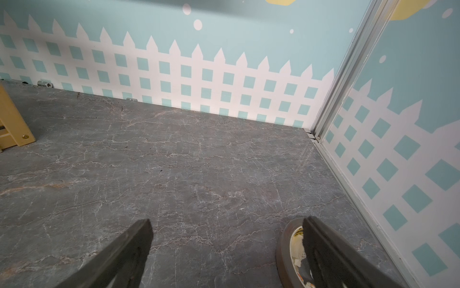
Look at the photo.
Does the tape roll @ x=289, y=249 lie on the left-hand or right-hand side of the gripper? Right.
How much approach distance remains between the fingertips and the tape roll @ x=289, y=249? 5.4 cm.
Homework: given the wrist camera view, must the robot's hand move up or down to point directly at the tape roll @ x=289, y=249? Down.
